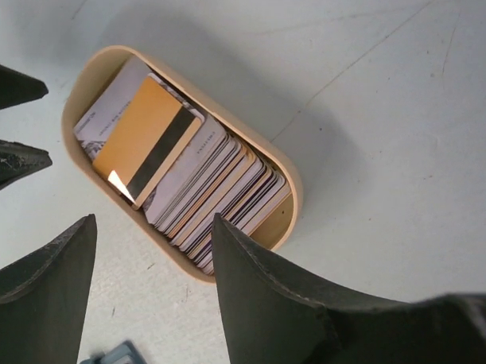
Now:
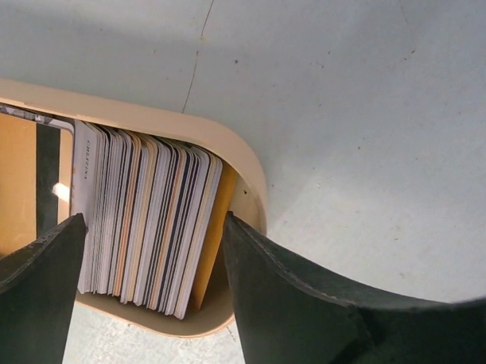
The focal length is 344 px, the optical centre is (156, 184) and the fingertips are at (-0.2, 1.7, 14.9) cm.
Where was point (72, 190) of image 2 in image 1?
[180, 155]
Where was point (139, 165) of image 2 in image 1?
[237, 163]
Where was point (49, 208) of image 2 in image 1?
[156, 160]
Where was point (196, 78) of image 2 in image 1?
[291, 127]
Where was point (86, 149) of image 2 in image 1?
[209, 136]
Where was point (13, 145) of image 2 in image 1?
[158, 110]
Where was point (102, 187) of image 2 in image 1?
[204, 164]
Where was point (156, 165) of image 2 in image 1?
[248, 169]
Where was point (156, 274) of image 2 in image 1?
[207, 236]
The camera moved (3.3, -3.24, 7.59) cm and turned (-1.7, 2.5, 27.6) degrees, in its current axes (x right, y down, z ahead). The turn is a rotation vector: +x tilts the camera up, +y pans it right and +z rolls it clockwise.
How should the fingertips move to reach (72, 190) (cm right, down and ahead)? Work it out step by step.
Same point in image 1: (180, 155)
Lens distortion: small
Without the rotation = (180, 155) rotated by (1.7, -2.5, -27.6) degrees = (147, 141)
Shift in x = 147 - 72 = 75 px
Pixels from centre = 147 - 156 = -9 px
Depth = (focal length · move right - pixels from centre · move ahead) / shift = (344 · 3.3 - (-9) · 7.59) / 75 = (1135.2 - (-68.31)) / 75 = 1203.51 / 75 = 16.0 cm
Right of the camera = (x - centre x) · depth / focal length = (72 - 156) · 16.0 / 344 = -3.9 cm
Down from the camera = (y - centre y) · depth / focal length = (190 - 184) · 16.0 / 344 = 0.3 cm
Offset = (right, down, depth) - fingertips = (-3.9, 0.3, 16.0) - (-0.2, 1.7, 14.9) = (-3.7, -1.4, 1.1) cm
Is that point where the fingertips would close? no
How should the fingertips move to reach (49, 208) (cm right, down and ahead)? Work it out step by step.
Same point in image 1: (156, 160)
Lens distortion: small
Without the rotation = (156, 160) rotated by (1.7, -2.5, -27.6) degrees = (128, 156)
Shift in x = 128 - 49 = 79 px
Pixels from centre = 128 - 156 = -28 px
Depth = (focal length · move right - pixels from centre · move ahead) / shift = (344 · 3.3 - (-28) · 7.59) / 79 = (1135.2 - (-212.52)) / 79 = 1347.72 / 79 = 17.1 cm
Right of the camera = (x - centre x) · depth / focal length = (49 - 156) · 17.1 / 344 = -5.3 cm
Down from the camera = (y - centre y) · depth / focal length = (208 - 184) · 17.1 / 344 = 1.2 cm
Offset = (right, down, depth) - fingertips = (-5.3, 1.2, 17.1) - (-0.2, 1.7, 14.9) = (-5.1, -0.5, 2.2) cm
Is that point where the fingertips would close? no
